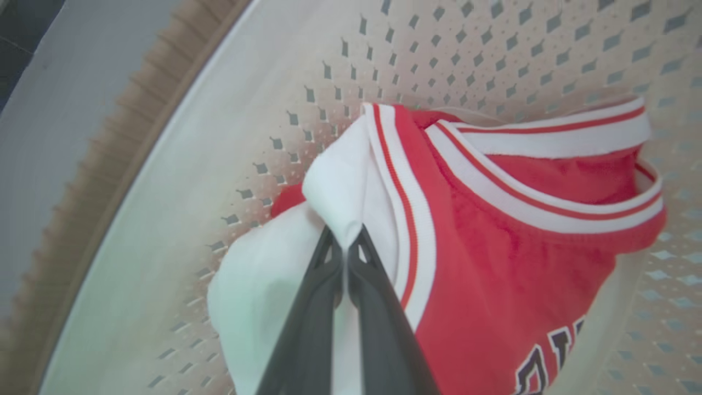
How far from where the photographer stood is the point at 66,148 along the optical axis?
1.042 ft

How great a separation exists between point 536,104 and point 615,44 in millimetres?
46

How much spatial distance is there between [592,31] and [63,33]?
0.55 m

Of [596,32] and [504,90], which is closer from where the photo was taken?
[596,32]

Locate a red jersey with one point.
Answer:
[494,263]

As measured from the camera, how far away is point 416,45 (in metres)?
0.13

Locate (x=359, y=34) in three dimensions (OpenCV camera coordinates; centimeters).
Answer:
(0.4, -6.8, 11.5)

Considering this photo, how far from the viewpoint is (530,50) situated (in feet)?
0.40

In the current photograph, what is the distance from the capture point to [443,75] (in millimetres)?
152

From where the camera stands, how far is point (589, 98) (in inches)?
5.00

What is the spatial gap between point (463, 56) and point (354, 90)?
61 mm

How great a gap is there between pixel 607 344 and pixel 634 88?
141 mm

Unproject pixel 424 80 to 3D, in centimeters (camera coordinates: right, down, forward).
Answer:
(4.4, -6.5, 15.6)

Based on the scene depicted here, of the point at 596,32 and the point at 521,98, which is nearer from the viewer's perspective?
the point at 596,32

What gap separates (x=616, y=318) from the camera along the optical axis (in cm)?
14.6

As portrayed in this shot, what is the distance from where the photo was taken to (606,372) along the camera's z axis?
0.14 m

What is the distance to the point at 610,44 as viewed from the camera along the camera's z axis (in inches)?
4.10
